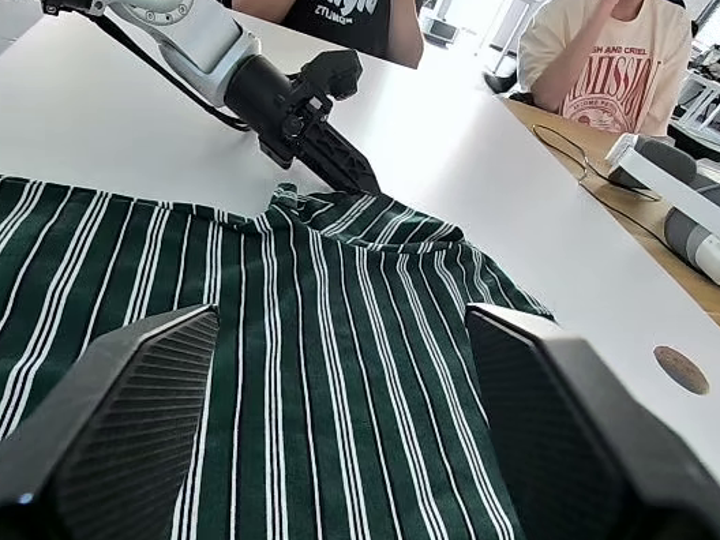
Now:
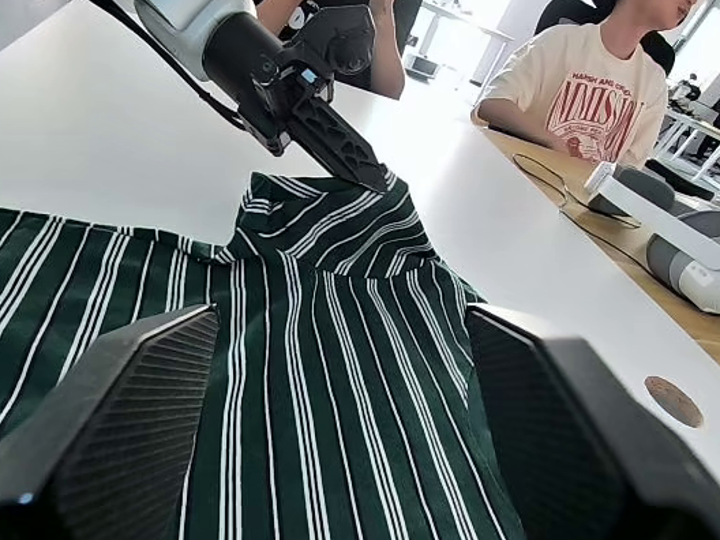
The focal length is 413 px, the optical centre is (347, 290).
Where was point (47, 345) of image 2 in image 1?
[107, 307]
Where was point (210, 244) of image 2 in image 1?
[243, 217]
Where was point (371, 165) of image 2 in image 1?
moved
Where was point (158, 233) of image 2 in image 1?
[195, 208]
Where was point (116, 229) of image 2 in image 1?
[157, 204]
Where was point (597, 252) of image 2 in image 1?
[615, 226]
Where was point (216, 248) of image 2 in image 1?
[248, 220]
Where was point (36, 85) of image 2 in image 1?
[68, 60]
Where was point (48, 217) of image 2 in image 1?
[95, 192]
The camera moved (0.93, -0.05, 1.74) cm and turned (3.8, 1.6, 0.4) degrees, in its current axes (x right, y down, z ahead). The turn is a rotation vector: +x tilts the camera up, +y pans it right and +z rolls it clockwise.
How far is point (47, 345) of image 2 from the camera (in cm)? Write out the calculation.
In image 1: (107, 307)
Lens distortion: small
Without the rotation = (107, 307) rotated by (-3.8, -1.6, -0.4) degrees = (90, 337)
Disparity in x = 90 − 47 = 43 px
Pixels from centre = 90 − 347 = -257 px
Depth = (focal length × move right − pixels from centre × move ahead) / disparity = (413 × 0.93 − (-257) × 1.74) / 43 = (384.09 − (-447.18)) / 43 = 831.27 / 43 = 19.3 cm
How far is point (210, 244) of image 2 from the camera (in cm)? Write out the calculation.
In image 1: (243, 217)
Lens distortion: small
Without the rotation = (243, 217) rotated by (-3.8, -1.6, -0.4) degrees = (231, 245)
Disparity in x = 231 − 210 = 21 px
Pixels from centre = 231 − 347 = -116 px
Depth = (focal length × move right − pixels from centre × move ahead) / disparity = (413 × 0.93 − (-116) × 1.74) / 21 = (384.09 − (-201.84)) / 21 = 585.93 / 21 = 27.9 cm
